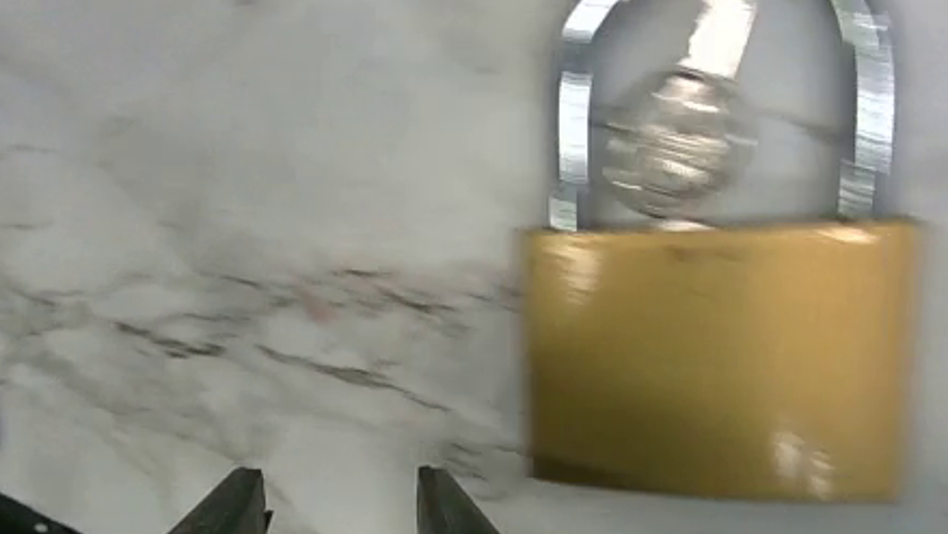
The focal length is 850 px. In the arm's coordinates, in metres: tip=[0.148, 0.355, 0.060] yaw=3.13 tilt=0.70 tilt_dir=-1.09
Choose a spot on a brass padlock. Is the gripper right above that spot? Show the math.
Brass padlock: at (711, 362)
Where the gripper would land: (426, 412)
Offset right in the image ≈ 0.059 m
Offset up in the image ≈ 0.022 m
Image right, in the arm's axes = (cos(yaw), sin(yaw)) = (cos(3.13), sin(3.13)) = (-1.000, 0.012)
Image up, in the arm's axes = (-sin(yaw), cos(yaw)) = (-0.012, -1.000)
Move = offset right × image right + offset up × image up = 0.059 × (-1.000, 0.012) + 0.022 × (-0.012, -1.000) = (-0.059, -0.021) m
New position = tip + move = (0.148, 0.355) + (-0.059, -0.021) = (0.089, 0.334) m
Length of the move = √((-0.059)² + (-0.021)²) = 0.063 m
Lined up (within 0.02 m)? 0.063 ≥ 0.02, so no
